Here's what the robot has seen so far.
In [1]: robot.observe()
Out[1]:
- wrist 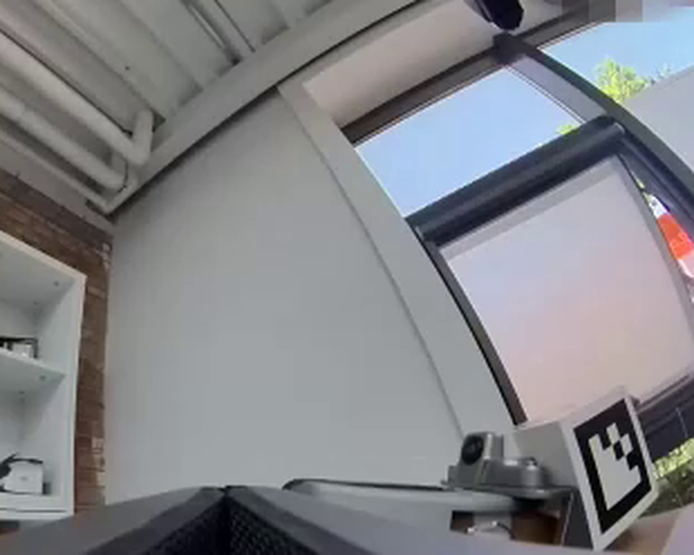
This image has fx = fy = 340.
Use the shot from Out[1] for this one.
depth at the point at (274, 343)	91.6 cm
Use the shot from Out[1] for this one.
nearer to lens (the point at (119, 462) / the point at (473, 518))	The point at (473, 518)
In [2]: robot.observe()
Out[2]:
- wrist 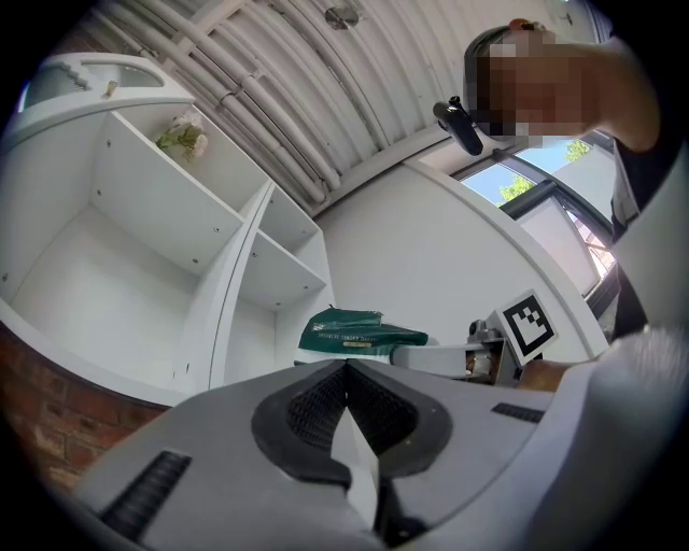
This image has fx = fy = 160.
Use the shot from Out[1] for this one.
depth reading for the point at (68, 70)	112.5 cm
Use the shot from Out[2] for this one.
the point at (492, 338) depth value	12.8 cm
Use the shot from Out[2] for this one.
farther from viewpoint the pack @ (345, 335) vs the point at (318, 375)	The pack @ (345, 335)
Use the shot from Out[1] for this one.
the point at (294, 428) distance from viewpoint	78.1 cm
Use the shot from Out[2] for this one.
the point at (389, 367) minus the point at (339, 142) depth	-124.5 cm
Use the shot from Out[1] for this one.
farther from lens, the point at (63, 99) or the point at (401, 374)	The point at (63, 99)
